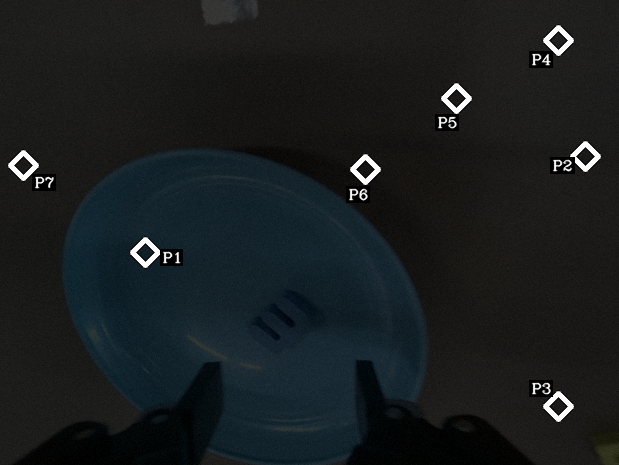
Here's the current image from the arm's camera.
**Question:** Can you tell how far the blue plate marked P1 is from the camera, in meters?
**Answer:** 0.208

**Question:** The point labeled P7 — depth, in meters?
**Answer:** 0.212

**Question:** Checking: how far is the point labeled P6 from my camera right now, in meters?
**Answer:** 0.168

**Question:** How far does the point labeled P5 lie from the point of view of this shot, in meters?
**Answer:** 0.149

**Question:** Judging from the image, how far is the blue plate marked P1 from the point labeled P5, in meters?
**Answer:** 0.174

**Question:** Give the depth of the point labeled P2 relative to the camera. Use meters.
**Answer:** 0.147

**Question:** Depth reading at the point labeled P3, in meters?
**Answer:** 0.199

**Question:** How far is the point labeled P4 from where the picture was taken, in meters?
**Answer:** 0.134

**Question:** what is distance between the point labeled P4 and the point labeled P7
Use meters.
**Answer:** 0.266

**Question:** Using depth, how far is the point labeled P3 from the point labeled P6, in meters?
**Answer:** 0.165

